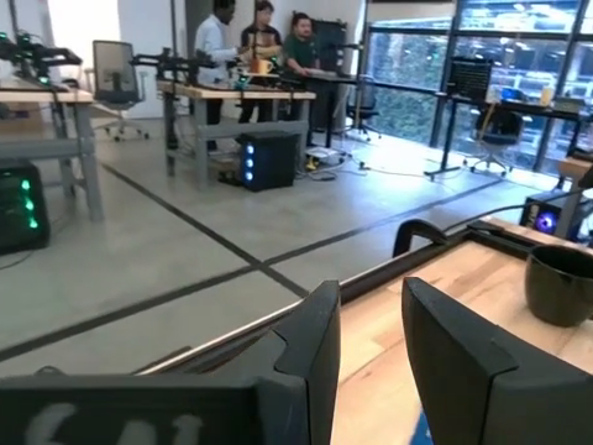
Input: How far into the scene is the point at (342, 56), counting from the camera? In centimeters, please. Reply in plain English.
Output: The point at (342, 56) has a depth from the camera of 490.1 cm.
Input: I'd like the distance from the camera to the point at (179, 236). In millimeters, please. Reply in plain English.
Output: The point at (179, 236) is at a depth of 2787 mm.
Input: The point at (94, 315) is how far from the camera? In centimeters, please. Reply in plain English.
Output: The distance from the camera to the point at (94, 315) is 193.2 cm.
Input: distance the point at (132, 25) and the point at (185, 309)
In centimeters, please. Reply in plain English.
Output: From the point at (132, 25) to the point at (185, 309) it is 431.0 cm.
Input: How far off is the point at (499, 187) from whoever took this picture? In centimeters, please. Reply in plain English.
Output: The point at (499, 187) appears at a camera distance of 461.1 cm.
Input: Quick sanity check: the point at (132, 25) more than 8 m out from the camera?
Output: no
